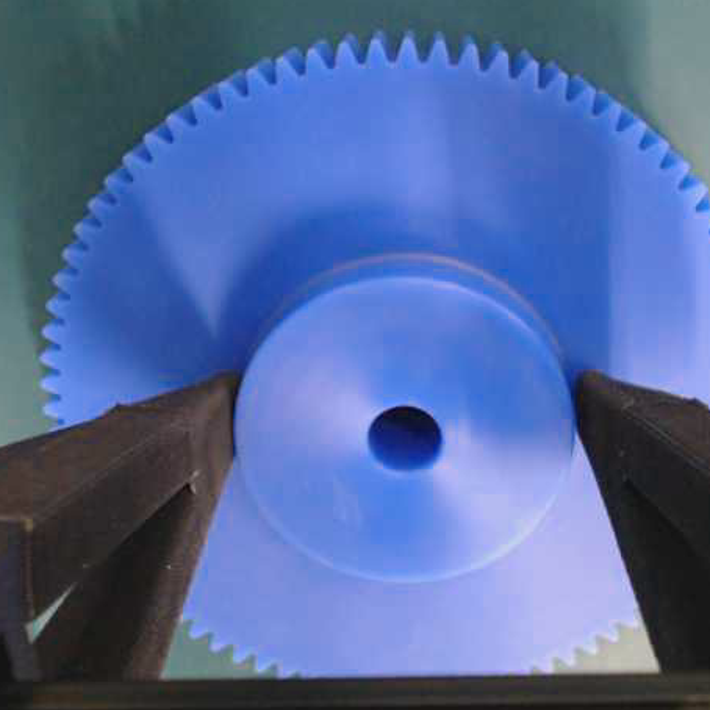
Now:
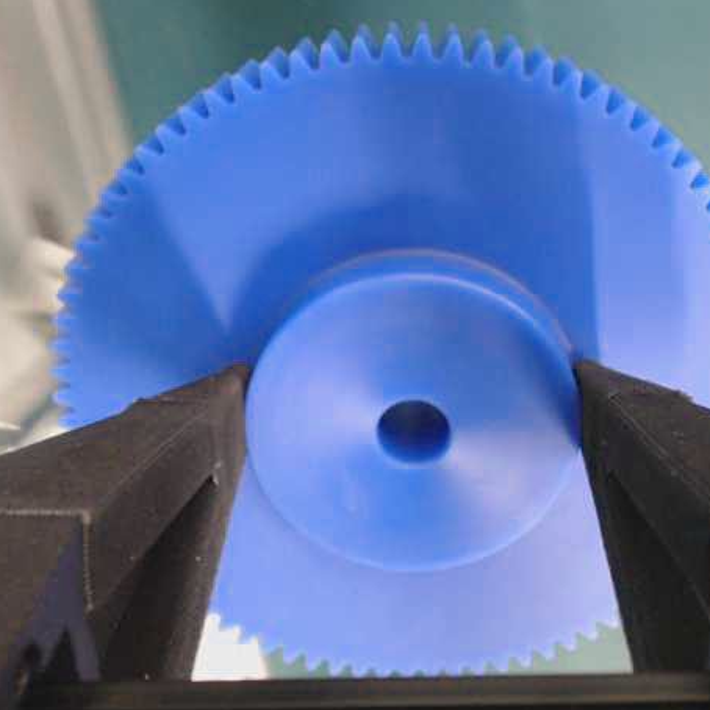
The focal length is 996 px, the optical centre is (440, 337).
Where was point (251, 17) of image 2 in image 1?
out of view
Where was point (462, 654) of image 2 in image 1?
out of view
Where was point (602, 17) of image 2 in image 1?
out of view
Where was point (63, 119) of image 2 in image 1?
out of view
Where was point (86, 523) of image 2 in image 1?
on the gripper
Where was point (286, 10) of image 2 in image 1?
out of view
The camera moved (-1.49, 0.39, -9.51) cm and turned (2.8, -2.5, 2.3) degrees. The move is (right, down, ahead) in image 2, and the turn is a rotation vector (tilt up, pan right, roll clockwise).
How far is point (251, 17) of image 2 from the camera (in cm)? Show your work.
In image 1: out of view, so can't triangulate
Depth by eye ≈ 24.8 cm
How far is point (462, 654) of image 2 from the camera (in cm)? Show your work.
In image 1: out of view, so can't triangulate
Depth by eye ≈ 19.0 cm
